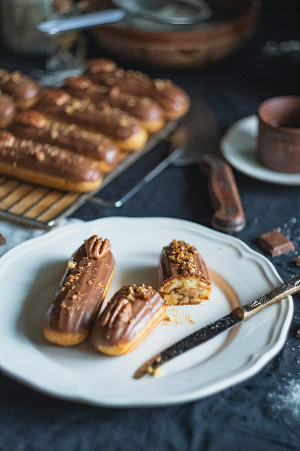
the chocolate eclair @ (93, 118) observed depth: 828 mm
pixel (274, 53) distance to camera: 1082 mm
sensor-to-chocolate square @ (275, 243) distance: 679 mm
lens-to-pixel (76, 381) distance: 540 mm
range to pixel (260, 379): 570 mm
